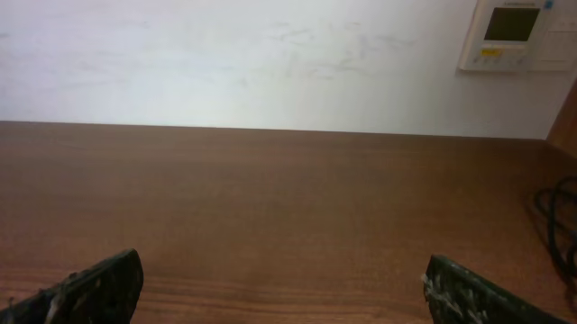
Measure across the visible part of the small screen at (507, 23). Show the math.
Physical size ≈ 7.9 cm
Endpoints: (489, 23), (533, 25)
Size in pixels = √((533 − 489)² + (25 − 23)²) = 44 px
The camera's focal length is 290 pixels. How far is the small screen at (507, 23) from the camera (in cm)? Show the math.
Depth = focal length × physical size / size in pixels = 290 × 7.9 / 44 = 52.1 cm
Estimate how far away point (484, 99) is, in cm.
59.8
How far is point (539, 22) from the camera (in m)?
0.517
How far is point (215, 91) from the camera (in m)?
0.592
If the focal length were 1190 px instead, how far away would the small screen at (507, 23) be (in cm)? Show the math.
Depth = focal length × physical size / size in pixels = 1190 × 7.9 / 44 = 213.7 cm
